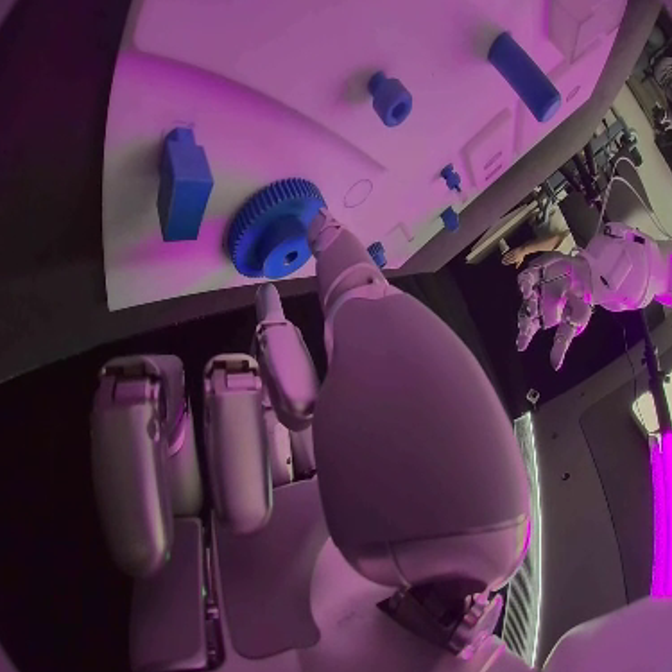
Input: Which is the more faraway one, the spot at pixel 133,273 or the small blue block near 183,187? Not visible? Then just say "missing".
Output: The spot at pixel 133,273, it's more distant.
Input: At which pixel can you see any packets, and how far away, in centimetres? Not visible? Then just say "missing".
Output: missing
